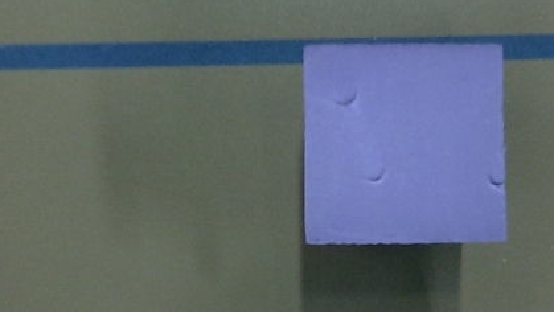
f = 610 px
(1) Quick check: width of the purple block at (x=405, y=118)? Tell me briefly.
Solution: Somewhere near 0.060m.
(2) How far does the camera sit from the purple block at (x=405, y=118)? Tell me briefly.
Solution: 0.186m or so.
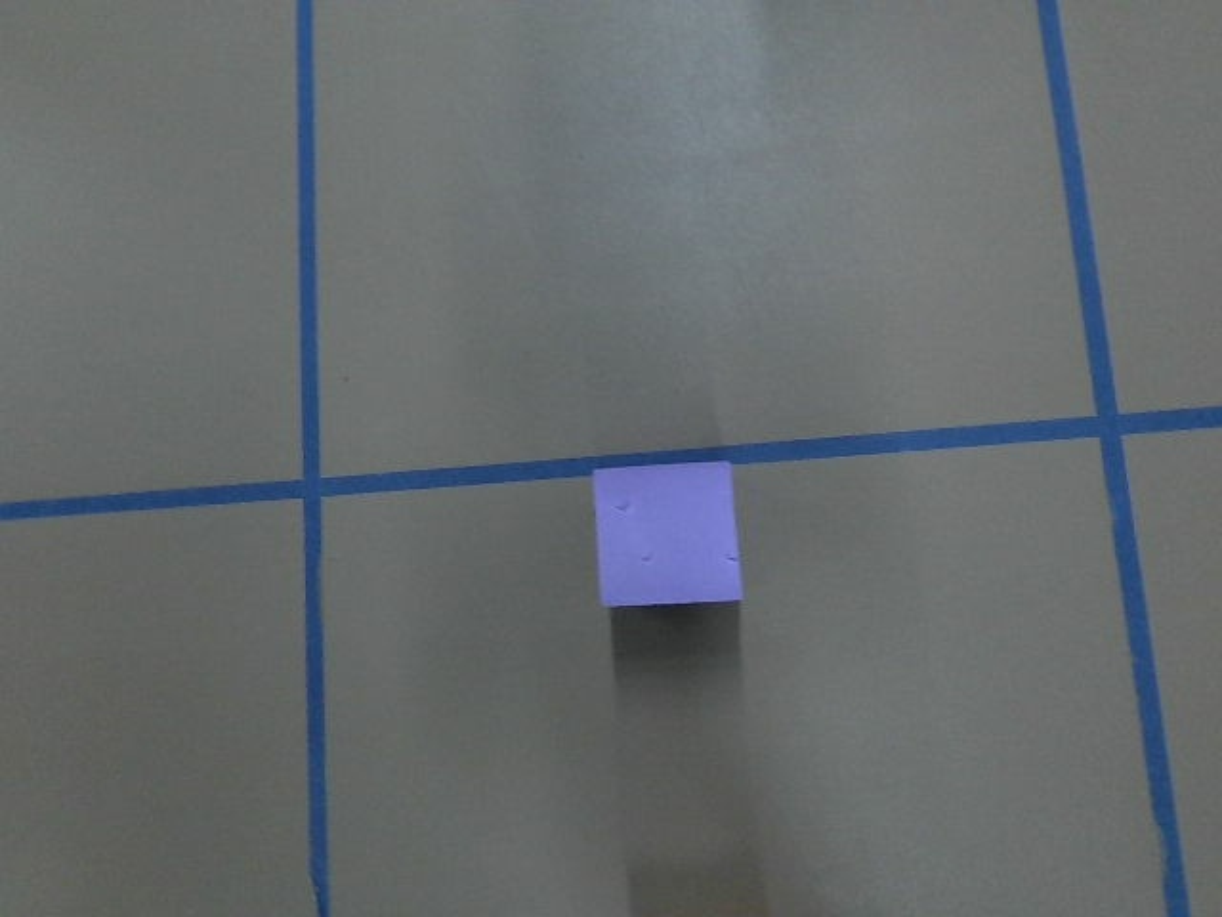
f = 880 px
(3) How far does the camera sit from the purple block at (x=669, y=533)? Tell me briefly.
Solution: 0.385m or so.
